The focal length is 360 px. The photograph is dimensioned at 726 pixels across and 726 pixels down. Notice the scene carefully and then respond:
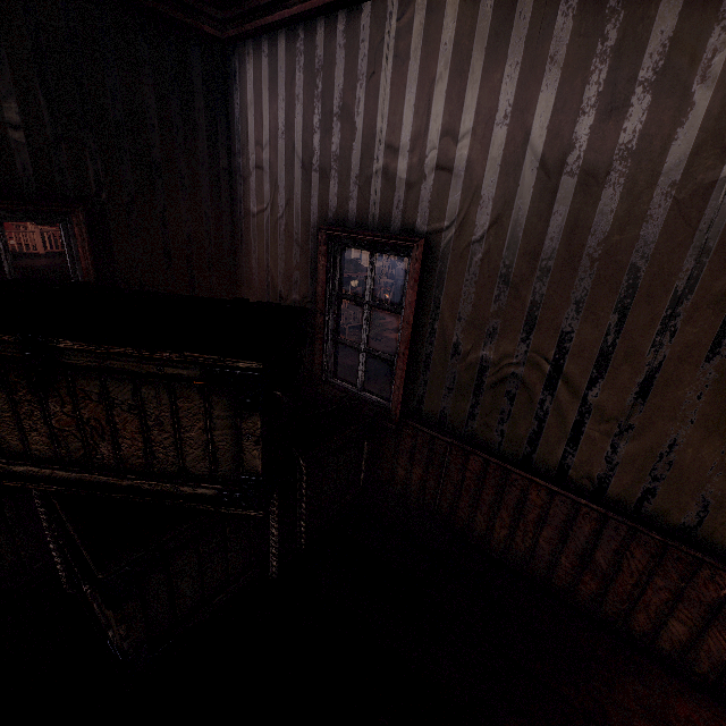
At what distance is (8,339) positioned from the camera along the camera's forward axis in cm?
162

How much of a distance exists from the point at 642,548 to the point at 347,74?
12.3 ft

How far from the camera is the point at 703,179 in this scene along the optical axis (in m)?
1.68

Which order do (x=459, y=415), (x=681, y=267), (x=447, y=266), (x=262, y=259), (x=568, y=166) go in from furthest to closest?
1. (x=262, y=259)
2. (x=459, y=415)
3. (x=447, y=266)
4. (x=568, y=166)
5. (x=681, y=267)

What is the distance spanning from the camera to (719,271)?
1.73 meters

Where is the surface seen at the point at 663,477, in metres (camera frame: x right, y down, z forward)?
(1.71, 0.65, 2.07)

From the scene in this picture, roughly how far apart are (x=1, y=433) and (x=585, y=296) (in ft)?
10.6

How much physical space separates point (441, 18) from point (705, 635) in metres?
3.97

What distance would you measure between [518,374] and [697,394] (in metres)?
0.89

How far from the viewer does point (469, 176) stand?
2.33 metres

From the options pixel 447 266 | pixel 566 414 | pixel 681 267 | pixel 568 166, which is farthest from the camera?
pixel 447 266

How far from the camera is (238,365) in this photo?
158 centimetres

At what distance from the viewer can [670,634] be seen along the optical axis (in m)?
2.21

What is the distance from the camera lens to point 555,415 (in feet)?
7.75

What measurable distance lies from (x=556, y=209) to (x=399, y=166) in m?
1.13

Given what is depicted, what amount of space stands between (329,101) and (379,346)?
63.2 feet

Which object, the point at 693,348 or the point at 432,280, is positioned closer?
the point at 693,348

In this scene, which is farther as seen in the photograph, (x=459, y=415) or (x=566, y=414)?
(x=459, y=415)

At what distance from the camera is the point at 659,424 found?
202cm

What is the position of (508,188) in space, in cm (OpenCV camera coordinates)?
(89, -106, 221)

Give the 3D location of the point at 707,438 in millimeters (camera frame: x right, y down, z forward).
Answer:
(1809, 396, 1907)

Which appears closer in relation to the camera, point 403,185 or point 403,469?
point 403,185

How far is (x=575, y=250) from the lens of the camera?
81.4 inches
